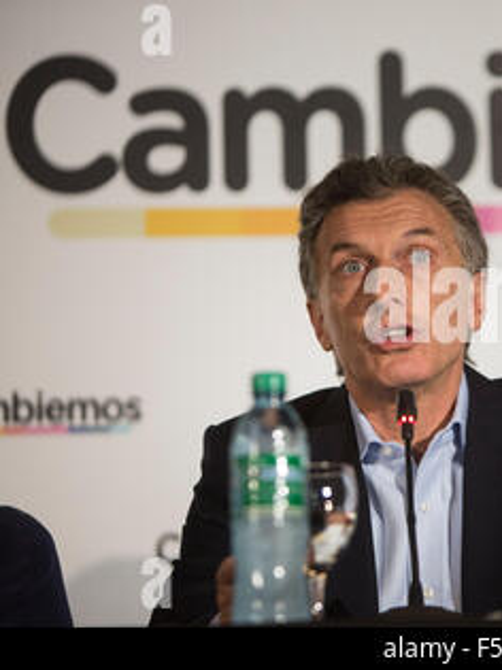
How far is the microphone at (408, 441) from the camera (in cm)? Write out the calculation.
Opposite edges: (405, 389), (413, 608)
Real size across the view ≈ 17.8 cm
Size in the image = √((413 - 405)² + (608 - 389)²) = 219 px
Focal length ≈ 4300 px
Distance from the camera = focal length × real size / size in the image = 4300 × 17.8 / 219 = 349.5 cm
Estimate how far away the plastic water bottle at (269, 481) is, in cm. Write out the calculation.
Opposite edges: (268, 370), (269, 623)
Real size across the view ≈ 19.9 cm
Size in the image = √((269 - 268)² + (623 - 370)²) = 253 px
Distance from the camera = focal length × real size / size in the image = 4300 × 19.9 / 253 = 338.2 cm
